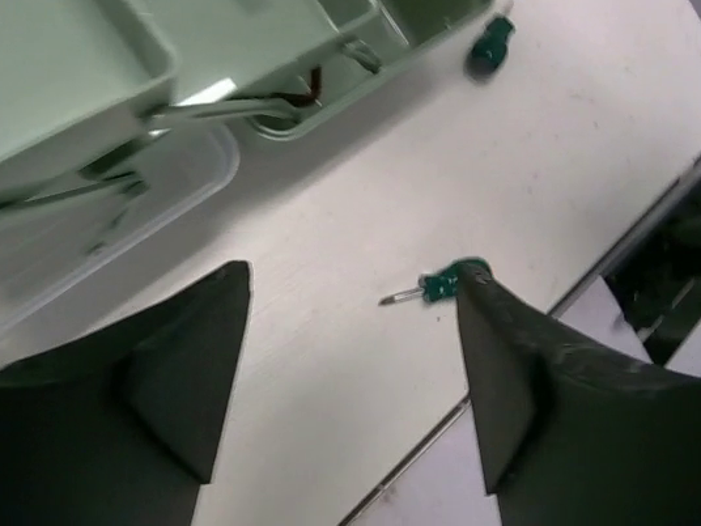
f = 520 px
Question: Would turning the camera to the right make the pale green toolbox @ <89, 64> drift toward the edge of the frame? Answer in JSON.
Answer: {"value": "yes"}

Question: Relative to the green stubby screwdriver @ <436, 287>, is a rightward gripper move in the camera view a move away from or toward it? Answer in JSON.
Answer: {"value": "toward"}

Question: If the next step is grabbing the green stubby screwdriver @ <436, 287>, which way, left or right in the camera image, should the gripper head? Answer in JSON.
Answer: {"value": "right"}

